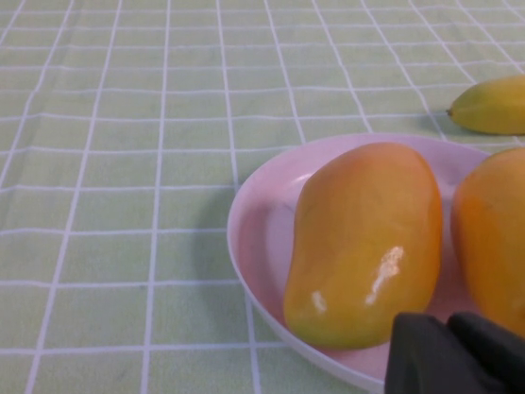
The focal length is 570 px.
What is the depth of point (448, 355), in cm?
9.1
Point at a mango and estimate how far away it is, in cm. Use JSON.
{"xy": [488, 203], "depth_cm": 26.4}
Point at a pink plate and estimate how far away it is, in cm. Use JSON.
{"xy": [262, 214], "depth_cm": 32.6}
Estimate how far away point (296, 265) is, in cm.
24.5
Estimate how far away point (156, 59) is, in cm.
49.0
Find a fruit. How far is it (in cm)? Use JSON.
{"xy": [366, 260], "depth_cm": 22.9}
